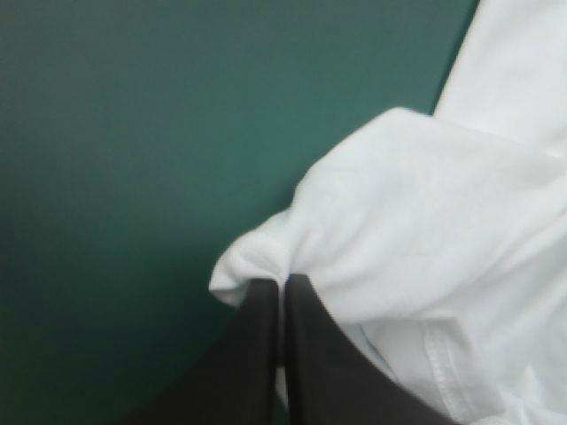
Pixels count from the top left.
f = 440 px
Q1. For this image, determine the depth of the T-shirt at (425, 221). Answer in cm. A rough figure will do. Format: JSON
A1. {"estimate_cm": 19}

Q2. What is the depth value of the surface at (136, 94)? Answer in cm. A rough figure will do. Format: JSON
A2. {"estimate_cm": 18}

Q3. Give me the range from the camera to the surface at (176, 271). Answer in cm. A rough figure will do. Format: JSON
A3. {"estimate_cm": 17}

